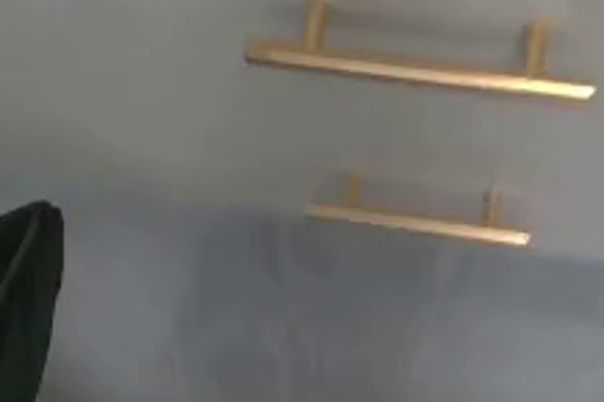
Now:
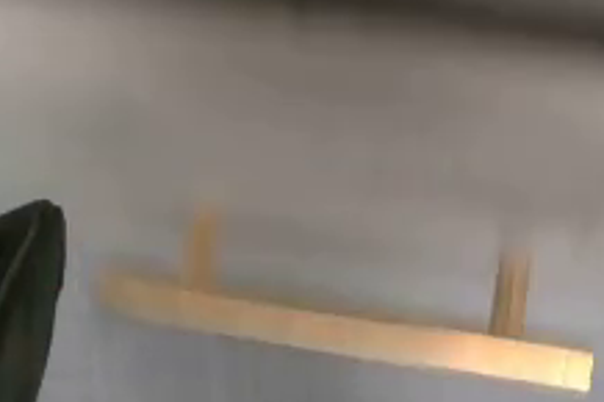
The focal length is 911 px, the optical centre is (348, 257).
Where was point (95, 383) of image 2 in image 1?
[177, 382]
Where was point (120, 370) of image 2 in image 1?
[199, 370]
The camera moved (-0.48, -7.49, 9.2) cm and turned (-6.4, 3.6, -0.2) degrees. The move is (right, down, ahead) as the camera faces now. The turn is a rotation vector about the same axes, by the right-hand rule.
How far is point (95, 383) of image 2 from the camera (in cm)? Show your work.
In image 1: (177, 382)
Lens distortion: small
With the camera's turn undone = (177, 382) rotated by (6.4, -3.6, 0.2) degrees = (118, 280)
Parallax in y = 280 - 383 = -103 px
Pixels from centre = 280 - 257 = 23 px
Depth = (focal length * move down - pixels from centre * move ahead) / parallax = (911 * (-7.49) - 23 * 9.2) / (-103) = (-6823.39 - 211.6) / (-103) = -7034.99 / (-103) = 68.3 cm
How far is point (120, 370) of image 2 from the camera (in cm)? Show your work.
In image 1: (199, 370)
Lens distortion: small
With the camera's turn undone = (199, 370) rotated by (6.4, -3.6, 0.2) degrees = (141, 268)
Parallax in y = 268 - 370 = -102 px
Pixels from centre = 268 - 257 = 11 px
Depth = (focal length * move down - pixels from centre * move ahead) / parallax = (911 * (-7.49) - 11 * 9.2) / (-102) = (-6823.39 - 101.2) / (-102) = -6924.59 / (-102) = 67.9 cm
